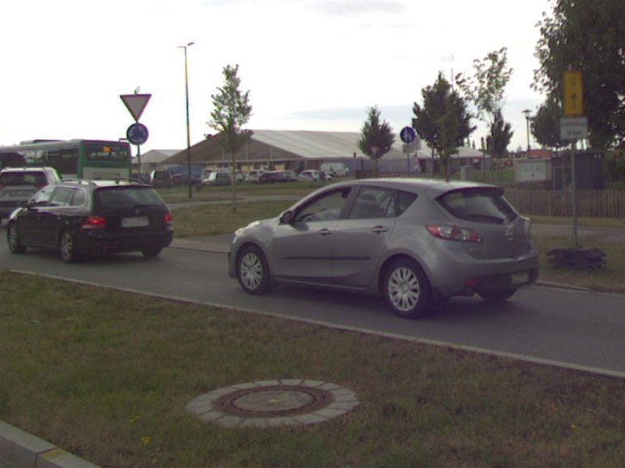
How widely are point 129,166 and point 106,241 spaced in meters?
25.0

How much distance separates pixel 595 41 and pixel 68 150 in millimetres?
29625

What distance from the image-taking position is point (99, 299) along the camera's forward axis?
9.82m

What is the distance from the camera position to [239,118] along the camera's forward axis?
30.8m

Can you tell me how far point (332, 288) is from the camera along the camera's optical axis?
9355 mm

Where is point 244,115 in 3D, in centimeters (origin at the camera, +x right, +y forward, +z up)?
(-242, 3034, 425)

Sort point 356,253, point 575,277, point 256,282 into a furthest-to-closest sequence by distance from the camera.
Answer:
point 575,277, point 256,282, point 356,253

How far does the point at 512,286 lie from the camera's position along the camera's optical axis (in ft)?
26.8

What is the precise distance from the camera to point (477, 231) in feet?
26.6

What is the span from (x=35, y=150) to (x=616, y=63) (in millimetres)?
34607

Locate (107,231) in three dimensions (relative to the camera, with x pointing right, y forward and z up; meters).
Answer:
(-3.39, 14.25, 0.06)

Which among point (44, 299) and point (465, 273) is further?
point (44, 299)

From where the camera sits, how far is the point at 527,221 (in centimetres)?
847

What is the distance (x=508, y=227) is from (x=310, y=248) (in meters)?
2.40

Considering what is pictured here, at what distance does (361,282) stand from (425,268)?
3.11 feet

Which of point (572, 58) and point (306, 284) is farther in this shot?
point (572, 58)

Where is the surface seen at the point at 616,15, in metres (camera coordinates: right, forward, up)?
(5.20, 13.19, 3.63)

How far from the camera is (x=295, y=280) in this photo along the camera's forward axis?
988cm

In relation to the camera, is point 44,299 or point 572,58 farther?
point 572,58

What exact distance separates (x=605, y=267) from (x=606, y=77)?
4539 millimetres

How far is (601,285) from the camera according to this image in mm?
10436

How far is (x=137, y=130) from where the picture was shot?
22177 mm

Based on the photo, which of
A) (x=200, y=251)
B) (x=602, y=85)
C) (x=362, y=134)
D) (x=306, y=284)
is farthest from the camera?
(x=362, y=134)
